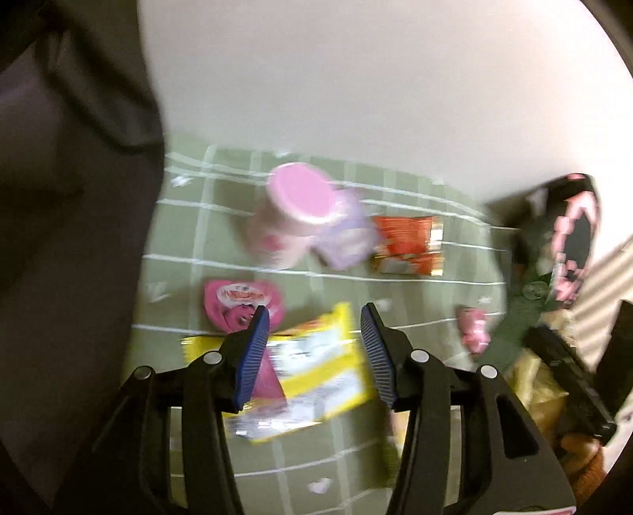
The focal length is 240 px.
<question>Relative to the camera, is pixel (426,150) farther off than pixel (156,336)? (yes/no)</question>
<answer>yes</answer>
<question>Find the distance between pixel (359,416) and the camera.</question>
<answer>6.4 inches</answer>
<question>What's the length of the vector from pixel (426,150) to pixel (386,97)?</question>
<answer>3.4 inches</answer>
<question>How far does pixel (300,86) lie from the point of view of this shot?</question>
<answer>6.7 inches</answer>
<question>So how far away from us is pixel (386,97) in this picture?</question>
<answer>7.2 inches</answer>
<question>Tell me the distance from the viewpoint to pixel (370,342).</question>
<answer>4.0 inches</answer>
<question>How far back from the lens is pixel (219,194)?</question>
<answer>7.7 inches</answer>
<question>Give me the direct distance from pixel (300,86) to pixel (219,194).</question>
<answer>4.6 inches</answer>
